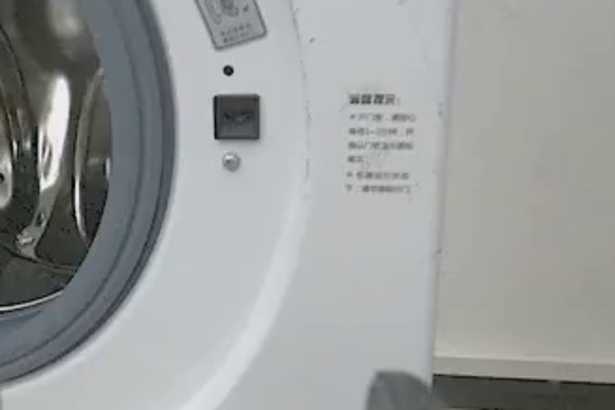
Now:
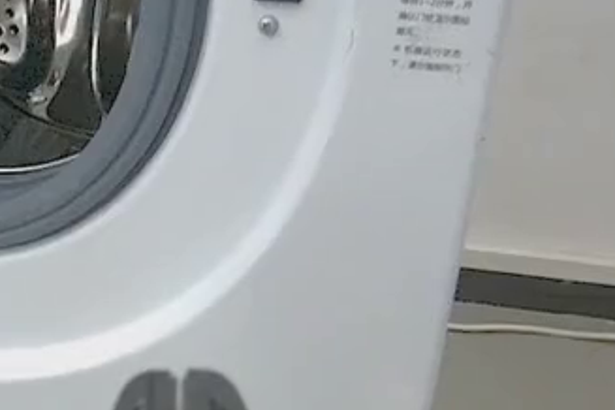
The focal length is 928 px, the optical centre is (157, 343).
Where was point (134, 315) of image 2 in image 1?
out of view
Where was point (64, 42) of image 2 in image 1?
[48, 186]
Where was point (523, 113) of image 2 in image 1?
[490, 224]
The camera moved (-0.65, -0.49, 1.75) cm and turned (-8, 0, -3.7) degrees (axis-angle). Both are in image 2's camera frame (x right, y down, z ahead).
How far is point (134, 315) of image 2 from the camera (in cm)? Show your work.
Same point in image 1: out of view, so can't triangulate
Estimated depth ≈ 52.9 cm
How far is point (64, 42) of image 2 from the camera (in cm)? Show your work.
Same point in image 1: (48, 186)
Lens distortion: small
Without the rotation = (48, 186) rotated by (8, 0, 3.7) degrees = (59, 42)
Disparity in x = 59 - 64 = -5 px, too small to triangulate
Estimated depth ≈ 84.6 cm
